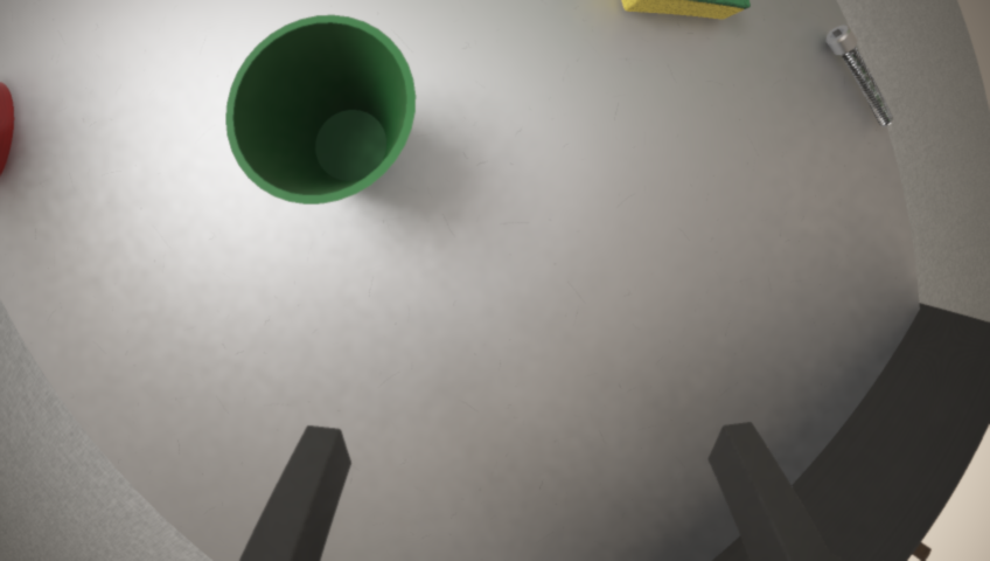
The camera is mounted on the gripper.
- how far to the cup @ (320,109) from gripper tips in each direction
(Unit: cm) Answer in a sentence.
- Reaching the cup @ (320,109) means the fingers travel 10.1 centimetres left, 7.7 centimetres up and 13.9 centimetres forward.
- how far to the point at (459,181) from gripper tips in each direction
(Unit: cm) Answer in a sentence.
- Reaching the point at (459,181) means the fingers travel 3.3 centimetres left, 3.0 centimetres up and 16.7 centimetres forward.
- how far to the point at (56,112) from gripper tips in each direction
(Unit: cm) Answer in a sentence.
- Reaching the point at (56,112) means the fingers travel 31.2 centimetres left, 11.4 centimetres up and 12.3 centimetres forward.
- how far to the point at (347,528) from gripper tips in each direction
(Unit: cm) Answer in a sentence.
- Reaching the point at (347,528) means the fingers travel 11.8 centimetres left, 19.2 centimetres down and 8.4 centimetres forward.
